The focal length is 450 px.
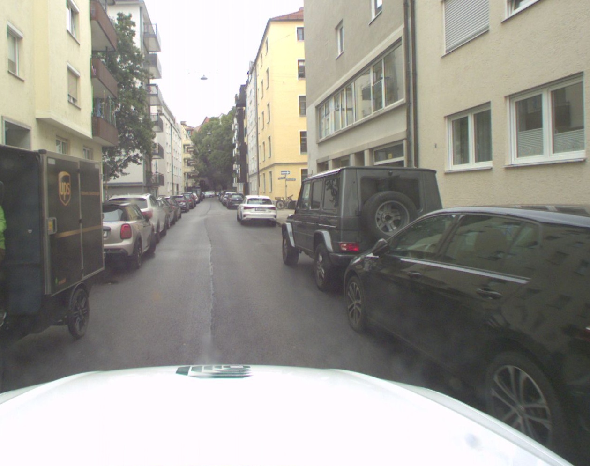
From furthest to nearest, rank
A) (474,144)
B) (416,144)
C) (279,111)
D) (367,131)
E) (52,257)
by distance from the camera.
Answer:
1. (279,111)
2. (367,131)
3. (416,144)
4. (474,144)
5. (52,257)

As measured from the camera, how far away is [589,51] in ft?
24.8

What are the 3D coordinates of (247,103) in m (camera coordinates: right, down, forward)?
(-7.28, -18.51, 64.27)

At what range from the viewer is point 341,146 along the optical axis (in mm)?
20014

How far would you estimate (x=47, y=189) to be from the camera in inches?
154

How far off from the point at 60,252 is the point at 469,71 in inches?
374

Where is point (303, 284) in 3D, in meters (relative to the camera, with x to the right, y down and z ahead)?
(0.05, 0.85, 8.01)

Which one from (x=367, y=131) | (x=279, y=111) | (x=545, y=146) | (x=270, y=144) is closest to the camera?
(x=545, y=146)

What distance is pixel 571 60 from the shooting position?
790 centimetres

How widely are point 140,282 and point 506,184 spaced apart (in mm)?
7184

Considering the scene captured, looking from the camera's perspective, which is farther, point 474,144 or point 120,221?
point 474,144

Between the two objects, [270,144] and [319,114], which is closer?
[319,114]

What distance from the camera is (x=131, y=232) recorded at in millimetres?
9007

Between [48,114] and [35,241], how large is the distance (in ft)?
40.8

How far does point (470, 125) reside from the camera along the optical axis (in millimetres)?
10836

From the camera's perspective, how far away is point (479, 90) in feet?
33.7

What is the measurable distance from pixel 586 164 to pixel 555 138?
963 millimetres

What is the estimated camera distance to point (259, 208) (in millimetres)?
21920

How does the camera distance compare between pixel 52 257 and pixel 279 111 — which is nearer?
pixel 52 257

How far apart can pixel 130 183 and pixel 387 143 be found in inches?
1186

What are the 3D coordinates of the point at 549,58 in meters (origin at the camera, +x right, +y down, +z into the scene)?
(4.11, -2.90, 8.35)

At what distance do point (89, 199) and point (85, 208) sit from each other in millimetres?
154

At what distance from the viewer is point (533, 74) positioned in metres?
8.70
